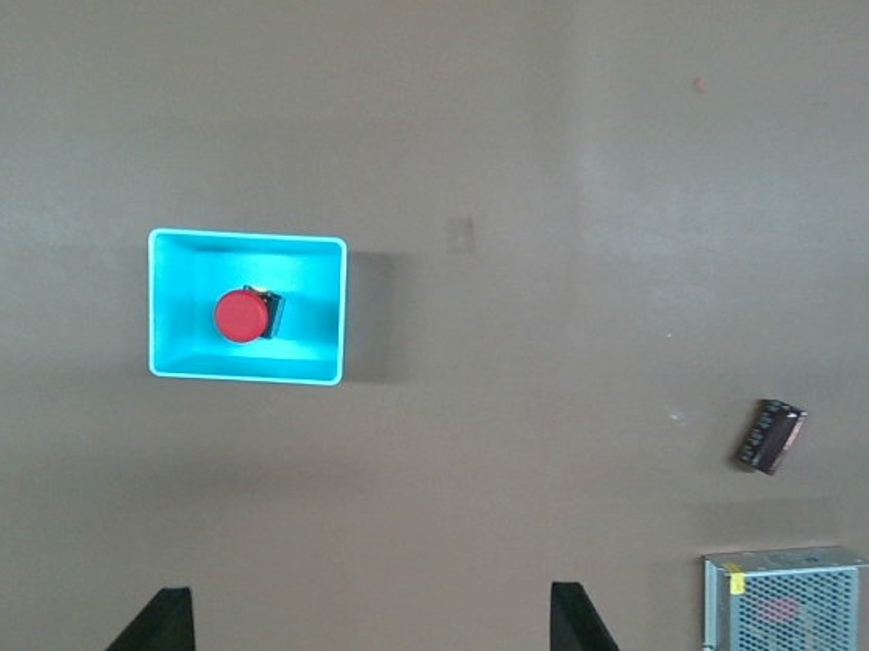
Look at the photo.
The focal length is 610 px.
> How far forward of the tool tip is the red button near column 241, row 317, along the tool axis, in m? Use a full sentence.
Looking down the gripper's axis, the fingertips are behind the red button near column 241, row 317 by 0.278 metres.
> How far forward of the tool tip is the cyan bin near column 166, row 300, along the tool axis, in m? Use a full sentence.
Looking down the gripper's axis, the fingertips are behind the cyan bin near column 166, row 300 by 0.305 metres.
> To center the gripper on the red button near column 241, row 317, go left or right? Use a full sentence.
For alignment with the red button near column 241, row 317, the direction of travel is left.
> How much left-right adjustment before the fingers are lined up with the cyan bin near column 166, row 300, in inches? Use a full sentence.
Taken left-right from the claw, the cyan bin near column 166, row 300 is located 7.1 inches left.
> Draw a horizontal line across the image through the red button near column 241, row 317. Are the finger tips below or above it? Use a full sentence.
In the image, the finger tips are below the red button near column 241, row 317.
